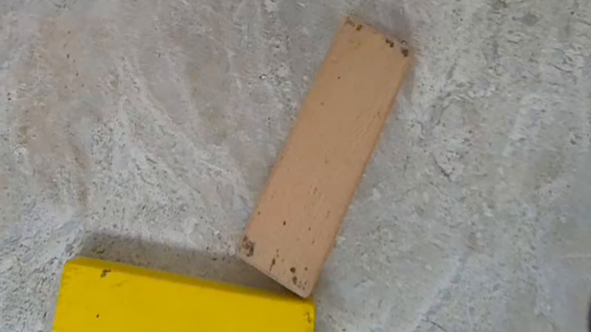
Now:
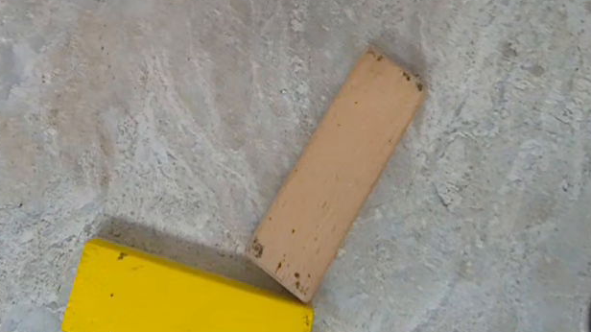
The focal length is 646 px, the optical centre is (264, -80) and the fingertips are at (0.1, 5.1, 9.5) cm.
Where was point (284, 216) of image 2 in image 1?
[273, 208]
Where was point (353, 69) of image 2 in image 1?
[333, 43]
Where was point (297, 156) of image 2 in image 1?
[283, 143]
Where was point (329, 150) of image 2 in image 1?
[315, 132]
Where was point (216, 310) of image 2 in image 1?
[210, 318]
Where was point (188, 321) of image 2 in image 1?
out of view
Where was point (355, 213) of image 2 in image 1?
[350, 196]
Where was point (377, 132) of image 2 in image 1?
[365, 107]
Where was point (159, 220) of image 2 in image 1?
[144, 229]
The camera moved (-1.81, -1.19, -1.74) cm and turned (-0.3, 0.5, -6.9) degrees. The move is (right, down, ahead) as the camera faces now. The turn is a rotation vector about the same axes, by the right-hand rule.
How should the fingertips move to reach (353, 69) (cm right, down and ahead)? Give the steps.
Match in image 1: (333, 43)
Lens distortion: small
Corrected for the turn = (333, 43) rotated by (0.3, -0.5, 6.9) degrees = (312, 46)
Disparity in x = 312 - 353 = -41 px
Pixels from centre = 312 - 264 = 48 px
Depth = (focal length · move right - pixels from centre · move ahead) / disparity = (646 · (-1.81) - 48 · (-1.74)) / (-41) = (-1169.26 - (-83.52)) / (-41) = -1085.74 / (-41) = 26.5 cm
Right of the camera ≈ 3.7 cm
Down from the camera ≈ 5.7 cm
From the fingertips = (right, down, depth) - fingertips = (3.7, 5.7, 26.5) - (0.1, 5.1, 9.5) = (3.6, 0.6, 17.0) cm
Between the fingers? no
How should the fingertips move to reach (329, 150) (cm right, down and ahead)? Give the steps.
Match in image 1: (315, 132)
Lens distortion: small
Corrected for the turn = (315, 132) rotated by (0.3, -0.5, 6.9) degrees = (284, 132)
Disparity in x = 284 - 329 = -45 px
Pixels from centre = 284 - 264 = 20 px
Depth = (focal length · move right - pixels from centre · move ahead) / disparity = (646 · (-1.81) - 20 · (-1.74)) / (-45) = (-1169.26 - (-34.8)) / (-45) = -1134.46 / (-45) = 25.2 cm
Right of the camera ≈ 2.5 cm
Down from the camera ≈ 8.4 cm
From the fingertips = (right, down, depth) - fingertips = (2.5, 8.4, 25.2) - (0.1, 5.1, 9.5) = (2.4, 3.3, 15.7) cm
Between the fingers? no
